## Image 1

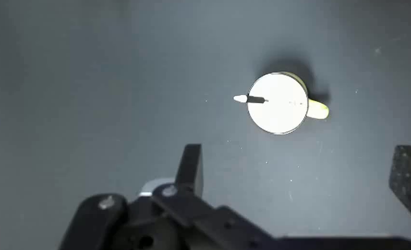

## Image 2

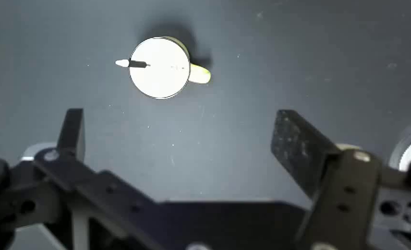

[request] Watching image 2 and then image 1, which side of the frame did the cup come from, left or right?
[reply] Left
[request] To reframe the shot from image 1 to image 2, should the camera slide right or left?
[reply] Right
